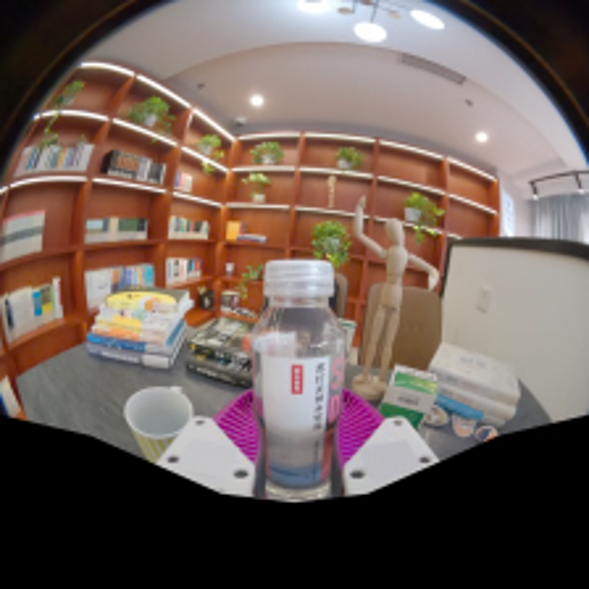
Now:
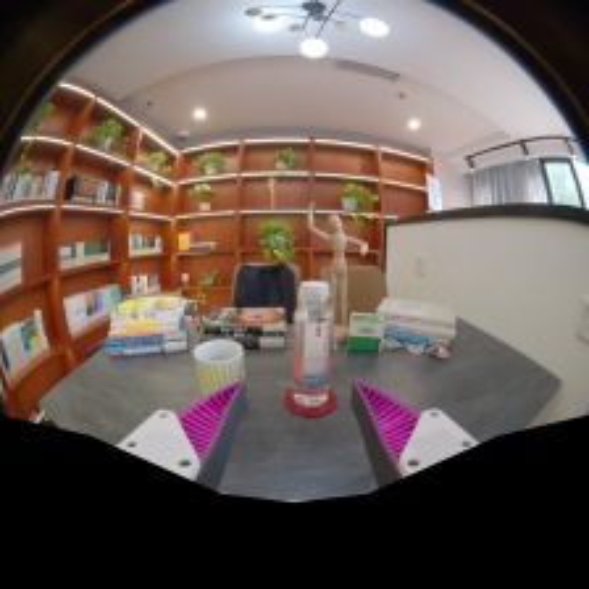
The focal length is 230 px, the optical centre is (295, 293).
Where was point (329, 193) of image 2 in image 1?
[392, 200]
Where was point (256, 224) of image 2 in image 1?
[310, 223]
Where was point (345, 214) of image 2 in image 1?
[407, 225]
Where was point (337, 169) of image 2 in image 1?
[403, 176]
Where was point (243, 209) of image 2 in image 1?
[298, 205]
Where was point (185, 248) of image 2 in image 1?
[233, 238]
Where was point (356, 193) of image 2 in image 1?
[420, 204]
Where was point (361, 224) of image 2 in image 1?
[422, 239]
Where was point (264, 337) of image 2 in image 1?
hidden
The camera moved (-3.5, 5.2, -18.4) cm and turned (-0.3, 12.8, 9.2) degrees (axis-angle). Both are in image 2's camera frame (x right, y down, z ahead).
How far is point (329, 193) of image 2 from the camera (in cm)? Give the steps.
In image 1: (392, 200)
Lens distortion: too large to triangulate
Depth by eye ≈ 246.0 cm
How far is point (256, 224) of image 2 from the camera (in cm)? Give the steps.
In image 1: (310, 223)
Lens distortion: small
Corrected for the turn = (310, 223) rotated by (0.3, -12.8, -9.2) degrees = (247, 223)
Parallax in x = 247 - 256 = -9 px, too small to triangulate
Depth by eye ≈ 254.0 cm
